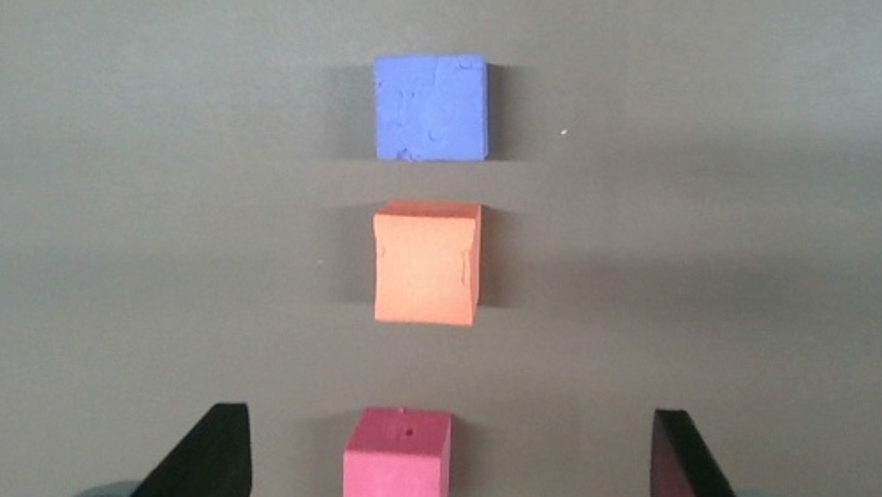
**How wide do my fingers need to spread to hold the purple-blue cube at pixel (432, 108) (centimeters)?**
6.3

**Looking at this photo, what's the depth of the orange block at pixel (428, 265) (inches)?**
15.6

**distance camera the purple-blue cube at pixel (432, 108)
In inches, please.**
15.1

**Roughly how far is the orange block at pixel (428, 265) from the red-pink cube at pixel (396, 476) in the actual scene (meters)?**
0.135

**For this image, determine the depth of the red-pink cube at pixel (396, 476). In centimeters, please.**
41.6

